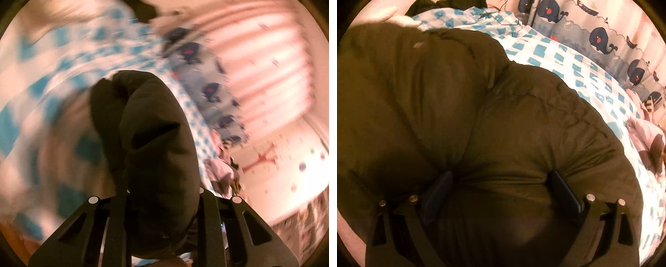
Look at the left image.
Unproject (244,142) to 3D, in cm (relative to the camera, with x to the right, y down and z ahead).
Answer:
(124.7, 12.9, 167.5)

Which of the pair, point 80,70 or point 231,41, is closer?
point 80,70

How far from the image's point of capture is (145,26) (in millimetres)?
502

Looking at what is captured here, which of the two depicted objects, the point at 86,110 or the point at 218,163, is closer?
the point at 86,110

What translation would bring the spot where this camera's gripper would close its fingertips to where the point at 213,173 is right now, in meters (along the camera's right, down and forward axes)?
(0.377, 0.260, 0.751)

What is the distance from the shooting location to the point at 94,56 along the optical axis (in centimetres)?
30.3

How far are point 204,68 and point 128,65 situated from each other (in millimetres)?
808

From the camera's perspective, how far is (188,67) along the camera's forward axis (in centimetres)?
102.6

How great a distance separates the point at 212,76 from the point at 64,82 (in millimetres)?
1195

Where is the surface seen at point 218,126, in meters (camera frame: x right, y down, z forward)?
(0.671, -0.101, 1.454)

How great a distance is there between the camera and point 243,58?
0.888 metres

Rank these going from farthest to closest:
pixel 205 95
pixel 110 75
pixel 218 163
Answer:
pixel 205 95
pixel 218 163
pixel 110 75

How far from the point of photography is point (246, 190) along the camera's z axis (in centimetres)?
136.8

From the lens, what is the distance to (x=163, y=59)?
0.868 metres

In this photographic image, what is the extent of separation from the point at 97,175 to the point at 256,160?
2084 mm

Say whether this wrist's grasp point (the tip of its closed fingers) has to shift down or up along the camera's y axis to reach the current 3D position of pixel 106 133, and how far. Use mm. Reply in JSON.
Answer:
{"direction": "up", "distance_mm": 37}

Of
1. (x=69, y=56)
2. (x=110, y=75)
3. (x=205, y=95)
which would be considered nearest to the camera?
(x=69, y=56)

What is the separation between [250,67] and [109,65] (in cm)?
129.1

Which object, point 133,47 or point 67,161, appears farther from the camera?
point 133,47

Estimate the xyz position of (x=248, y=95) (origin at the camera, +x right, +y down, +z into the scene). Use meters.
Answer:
(0.946, -0.435, 1.145)

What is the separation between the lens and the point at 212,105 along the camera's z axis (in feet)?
4.188

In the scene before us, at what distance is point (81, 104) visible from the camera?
0.710ft

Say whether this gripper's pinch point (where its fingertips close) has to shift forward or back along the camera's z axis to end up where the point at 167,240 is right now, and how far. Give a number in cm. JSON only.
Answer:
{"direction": "back", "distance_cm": 6.7}

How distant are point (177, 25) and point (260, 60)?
0.902m

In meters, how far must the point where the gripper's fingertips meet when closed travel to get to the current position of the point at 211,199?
0.066

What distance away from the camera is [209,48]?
0.884 meters

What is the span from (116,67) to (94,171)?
38.2 cm
